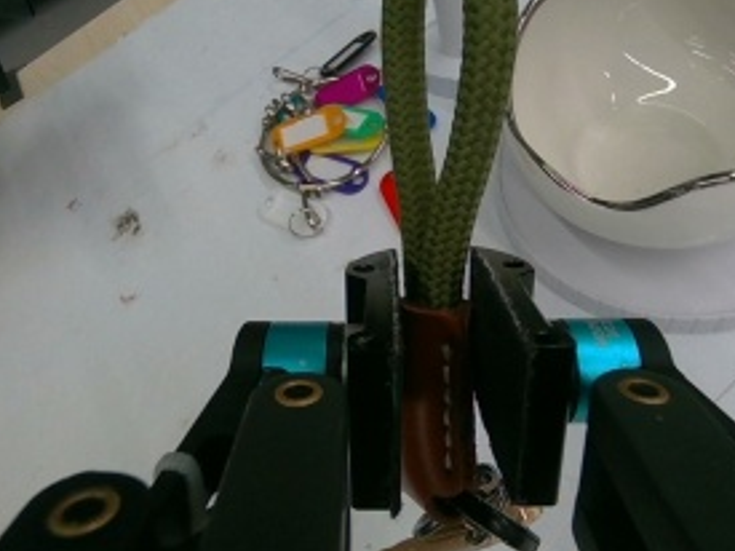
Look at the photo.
The depth of the spot at (543,423) is 3.1 inches.
Seen from the camera, the spot at (89,121) lies at a depth of 17.0 inches.
The z-distance from the camera to the bowl at (730,105) is 10.2 inches.
Between the spot at (89,121) and the spot at (543,423), the distance is 17.4 inches.
From the viewpoint of this photo, the spot at (343,102) is 14.2 inches away.
A string stretched from the bowl at (730,105) to the spot at (94,9) would measure 68.9 inches.
